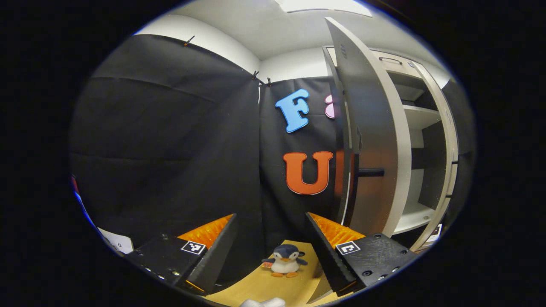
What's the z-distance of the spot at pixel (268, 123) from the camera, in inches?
39 in.
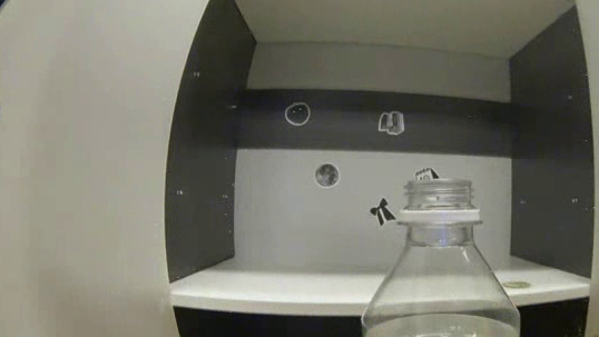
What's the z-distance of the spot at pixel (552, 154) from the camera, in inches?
16 in.
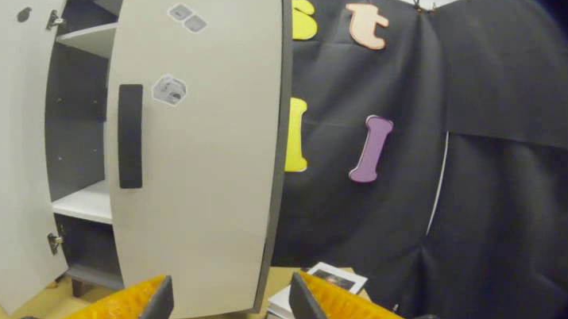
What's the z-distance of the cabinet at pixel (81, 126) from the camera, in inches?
20 in.
